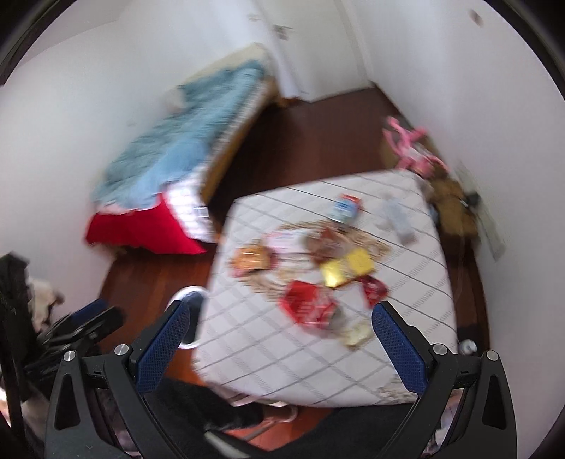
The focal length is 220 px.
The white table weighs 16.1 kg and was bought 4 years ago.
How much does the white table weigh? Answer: The white table weighs 16.1 kg.
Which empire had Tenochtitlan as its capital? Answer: The Aztec Empire
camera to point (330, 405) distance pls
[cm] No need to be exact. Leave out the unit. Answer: 30
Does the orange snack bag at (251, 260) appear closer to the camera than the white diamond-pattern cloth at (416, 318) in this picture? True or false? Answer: false
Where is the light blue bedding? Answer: On the bed
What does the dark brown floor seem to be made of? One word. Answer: Wood
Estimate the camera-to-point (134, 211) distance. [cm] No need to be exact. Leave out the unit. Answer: 105
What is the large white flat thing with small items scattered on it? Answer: It is a white tabletop.
